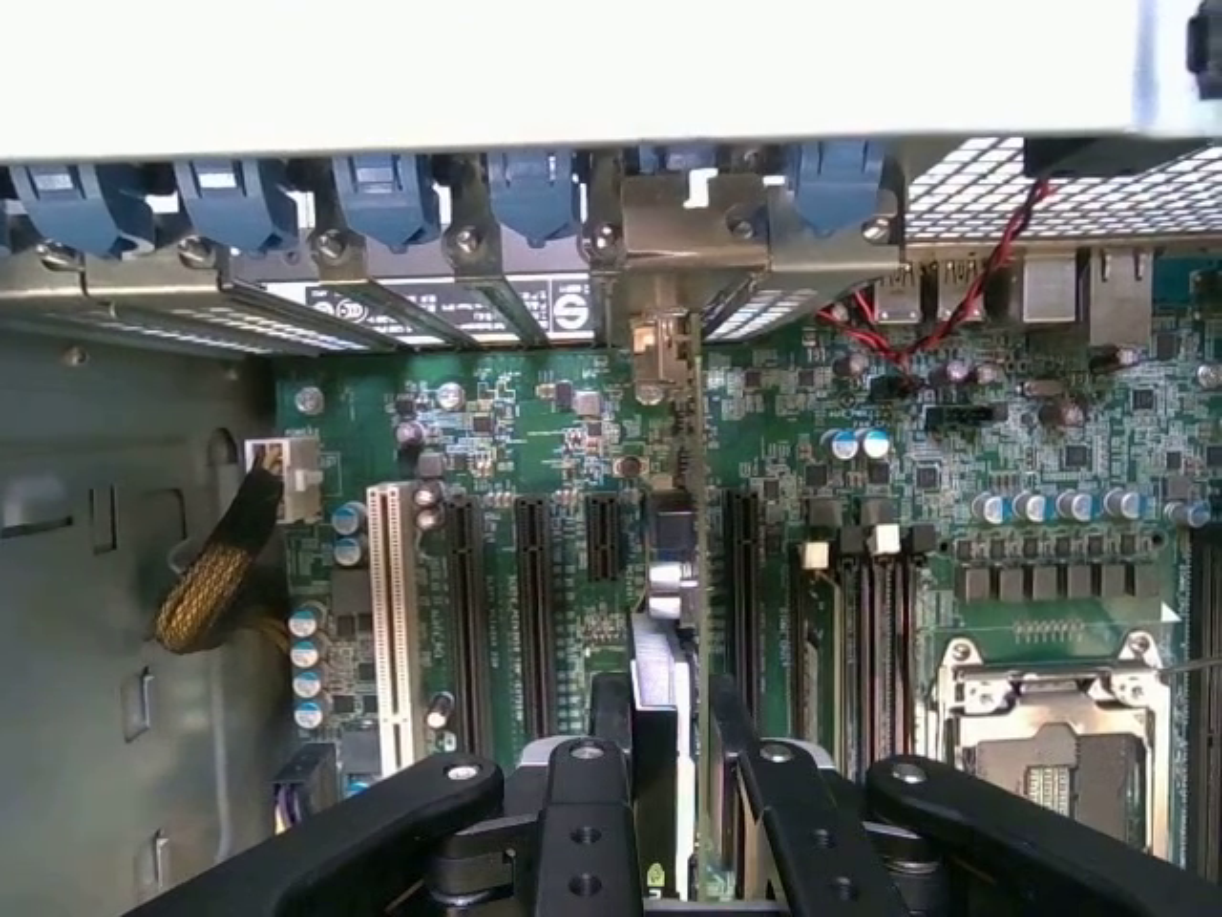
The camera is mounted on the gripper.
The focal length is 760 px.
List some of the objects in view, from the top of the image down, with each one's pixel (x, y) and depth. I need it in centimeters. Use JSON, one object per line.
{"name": "blue plastic clip", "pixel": [835, 186], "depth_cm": 9.9}
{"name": "blue plastic clip", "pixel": [533, 193], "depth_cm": 9.8}
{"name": "blue plastic clip", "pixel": [390, 199], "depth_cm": 9.8}
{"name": "blue plastic clip", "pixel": [247, 207], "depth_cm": 9.9}
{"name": "blue plastic clip", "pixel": [102, 211], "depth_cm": 9.8}
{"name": "cylindrical capacitor", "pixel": [850, 365], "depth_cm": 21.3}
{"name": "cylindrical capacitor", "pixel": [875, 444], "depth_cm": 21.5}
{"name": "cylindrical capacitor", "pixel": [842, 446], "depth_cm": 21.5}
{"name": "cylindrical capacitor", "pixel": [1125, 505], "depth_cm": 21.8}
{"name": "cylindrical capacitor", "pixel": [1070, 505], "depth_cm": 21.9}
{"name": "cylindrical capacitor", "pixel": [1030, 507], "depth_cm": 21.6}
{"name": "cylindrical capacitor", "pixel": [988, 509], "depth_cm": 21.8}
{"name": "black expansion slot", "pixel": [602, 511], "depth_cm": 21.7}
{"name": "black expansion slot", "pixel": [531, 514], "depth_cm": 21.5}
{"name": "cylindrical capacitor", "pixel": [1196, 514], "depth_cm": 21.8}
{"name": "cylindrical capacitor", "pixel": [346, 520], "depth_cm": 21.4}
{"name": "black expansion slot", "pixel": [464, 528], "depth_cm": 21.6}
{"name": "black expansion slot", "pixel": [741, 539], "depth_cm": 21.5}
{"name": "cylindrical capacitor", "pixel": [442, 705], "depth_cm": 21.9}

